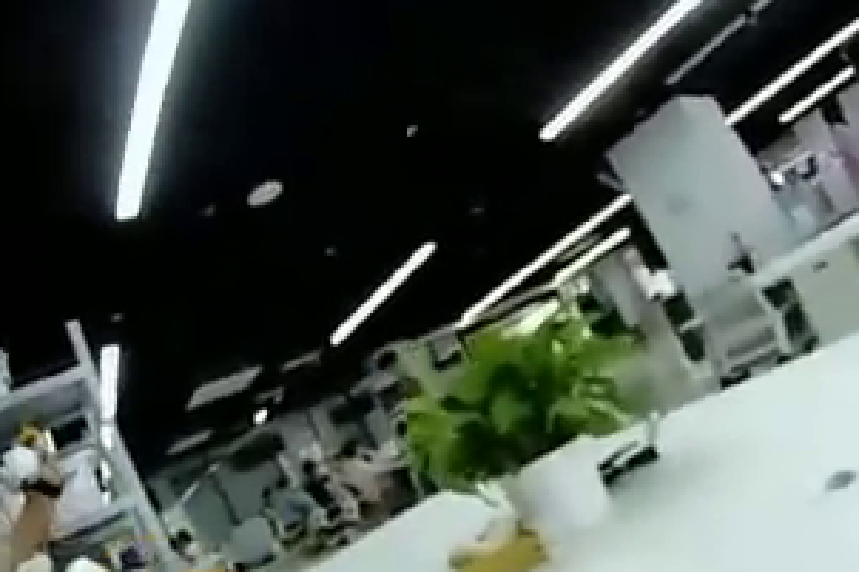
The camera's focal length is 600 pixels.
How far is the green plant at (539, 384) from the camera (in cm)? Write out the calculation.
Real span ≈ 36.8 cm
Edge pixels: (408, 441), (630, 345)
Apparent span = √((630 - 408)² + (441 - 345)²) = 242 px
Distance = focal length · real span / apparent span = 600 · 36.8 / 242 = 91.2 cm
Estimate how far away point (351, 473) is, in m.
5.30
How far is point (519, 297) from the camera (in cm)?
532.9
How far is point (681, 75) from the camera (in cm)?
473.2
